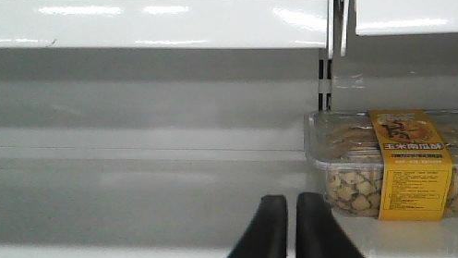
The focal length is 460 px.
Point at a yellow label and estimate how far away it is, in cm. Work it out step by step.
Position in the image: (416, 158)
Opposite edges: (384, 166), (450, 160)
Apparent span = √((450 - 384)² + (166 - 160)²) = 66 px
Real span ≈ 7.1 cm
Distance = focal length × real span / apparent span = 460 × 7.1 / 66 = 49.5 cm
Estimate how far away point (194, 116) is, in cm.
67.0
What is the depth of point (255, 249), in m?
0.09
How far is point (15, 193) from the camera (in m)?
0.62
